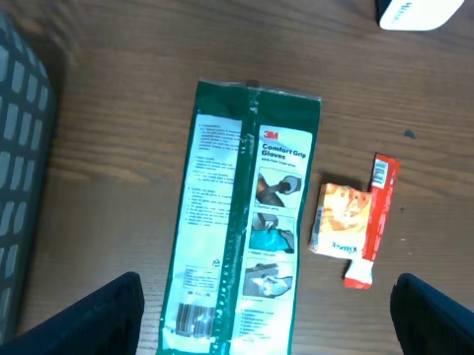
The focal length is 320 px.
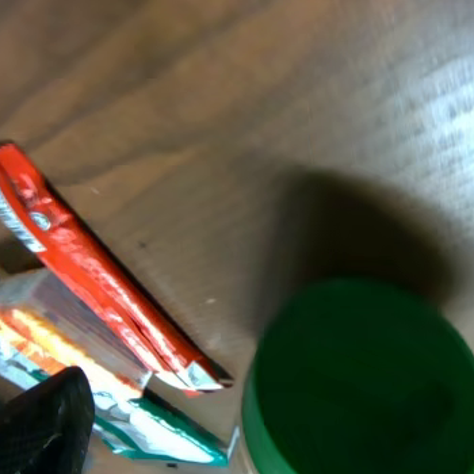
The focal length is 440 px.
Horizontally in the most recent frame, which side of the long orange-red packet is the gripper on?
Right.

